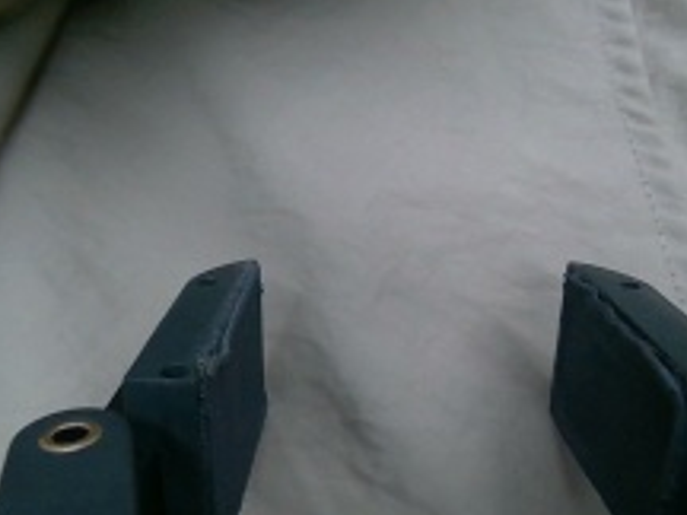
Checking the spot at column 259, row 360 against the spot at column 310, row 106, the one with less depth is the spot at column 259, row 360.
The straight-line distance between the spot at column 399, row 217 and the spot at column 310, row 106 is three centimetres.
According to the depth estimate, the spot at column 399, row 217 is eleven centimetres from the camera.
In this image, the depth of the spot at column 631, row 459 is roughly seven centimetres.
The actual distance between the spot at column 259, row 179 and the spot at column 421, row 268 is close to three centimetres.
